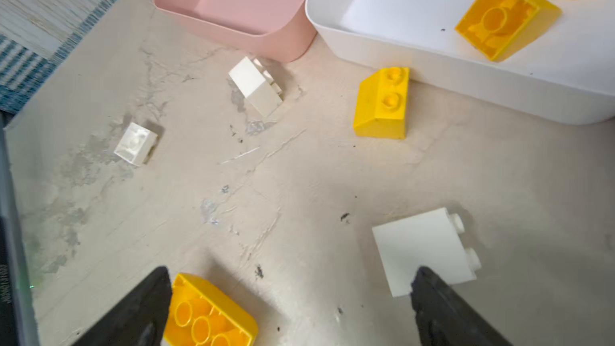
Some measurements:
[request] From the camera's viewpoint, would 'go right of the white lego at [423, 251]' be a good hint for finding the upturned yellow lego at [209, 326]?
[reply] no
[request] Which side of the frame, left or right, would you cut away to lose the upturned yellow lego at [209, 326] while keeping the white lego at [423, 251]?
[reply] left
